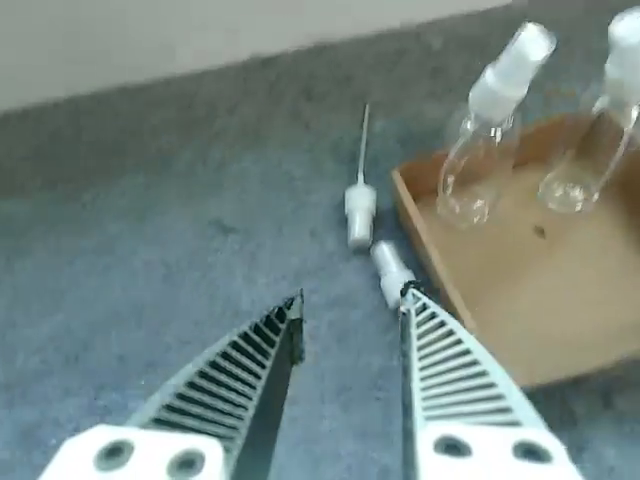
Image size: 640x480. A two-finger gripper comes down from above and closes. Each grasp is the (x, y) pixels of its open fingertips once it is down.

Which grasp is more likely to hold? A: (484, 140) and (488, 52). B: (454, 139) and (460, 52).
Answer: A

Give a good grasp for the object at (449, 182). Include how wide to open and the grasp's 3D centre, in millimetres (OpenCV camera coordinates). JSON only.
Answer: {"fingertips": [[444, 89], [565, 98]], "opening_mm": 54, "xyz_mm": [87, -70, 216]}

